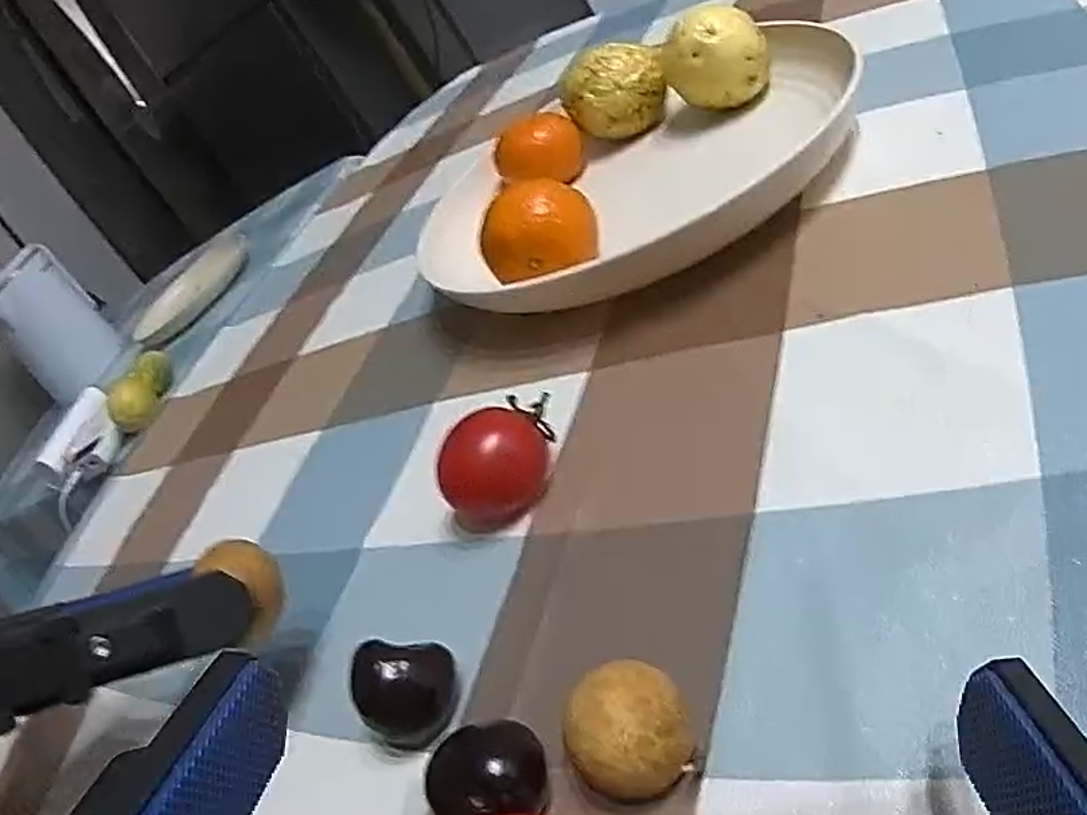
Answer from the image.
Which lies at the greater depth: the white kettle or the small tan fruit?
the white kettle
Looking at the picture, what's the actual width of the small tan fruit?
0.024 metres
How long would a straight line from the small tan fruit at (628, 730) to the white kettle at (38, 330) be?
1.198 metres
